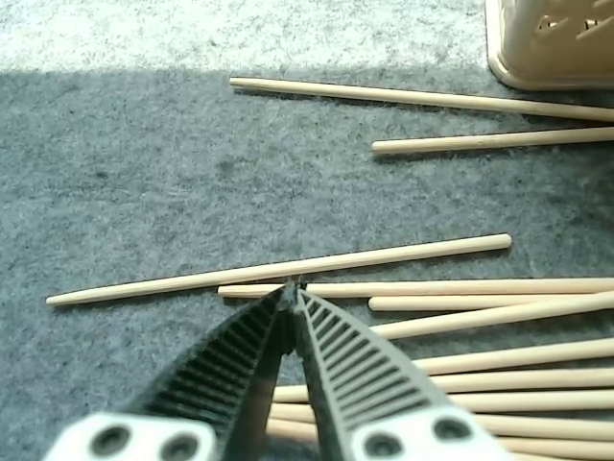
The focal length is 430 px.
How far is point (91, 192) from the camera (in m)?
0.209
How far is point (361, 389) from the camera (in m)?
0.086
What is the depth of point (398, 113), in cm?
20.3
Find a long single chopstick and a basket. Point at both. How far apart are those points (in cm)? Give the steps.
Long single chopstick: pixel (279, 269), depth ≈ 17.5 cm
Basket: pixel (555, 43), depth ≈ 17.6 cm
Offset in the image plane ≈ 14.5 cm
Depth offset = 17.6 - 17.5 = 0.1 cm
Distance = √(offset in the image plane² + depth offset²) = √(14.5² + 0.1²) = 14.5 cm
